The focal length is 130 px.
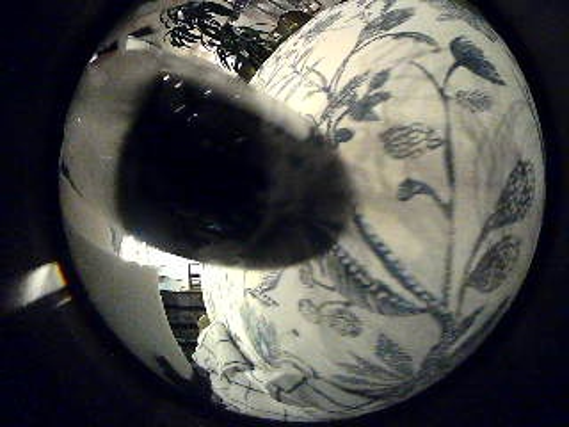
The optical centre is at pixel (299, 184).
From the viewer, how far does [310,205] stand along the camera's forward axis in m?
0.068

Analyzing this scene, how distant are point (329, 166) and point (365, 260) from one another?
1.75 inches

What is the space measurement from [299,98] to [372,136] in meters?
0.077

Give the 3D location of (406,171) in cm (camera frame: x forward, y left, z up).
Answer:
(4.0, -3.7, 0.2)

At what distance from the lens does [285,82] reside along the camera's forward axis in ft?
0.446

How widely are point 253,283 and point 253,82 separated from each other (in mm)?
420

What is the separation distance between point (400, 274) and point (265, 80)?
29.0 cm

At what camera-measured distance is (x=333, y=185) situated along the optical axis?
61 millimetres

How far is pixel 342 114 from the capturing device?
0.067 m

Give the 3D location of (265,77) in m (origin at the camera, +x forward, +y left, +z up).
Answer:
(0.215, 0.071, 0.196)

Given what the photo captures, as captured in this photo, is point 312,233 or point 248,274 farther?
point 248,274

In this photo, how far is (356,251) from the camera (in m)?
0.046

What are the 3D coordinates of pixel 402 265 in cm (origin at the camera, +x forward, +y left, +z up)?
(3.3, -3.4, -3.0)

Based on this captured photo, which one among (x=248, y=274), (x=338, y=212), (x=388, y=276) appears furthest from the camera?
(x=248, y=274)

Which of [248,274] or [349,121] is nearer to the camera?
[349,121]

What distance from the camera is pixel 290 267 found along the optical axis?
0.222 ft

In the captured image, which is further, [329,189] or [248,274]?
[248,274]

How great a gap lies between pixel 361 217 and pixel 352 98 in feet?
0.201

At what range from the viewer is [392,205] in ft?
0.137

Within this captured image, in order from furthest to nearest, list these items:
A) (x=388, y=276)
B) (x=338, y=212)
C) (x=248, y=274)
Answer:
(x=248, y=274)
(x=338, y=212)
(x=388, y=276)

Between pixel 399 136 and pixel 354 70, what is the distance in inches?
2.25

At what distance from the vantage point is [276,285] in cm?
7.3

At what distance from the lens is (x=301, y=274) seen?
0.062 m
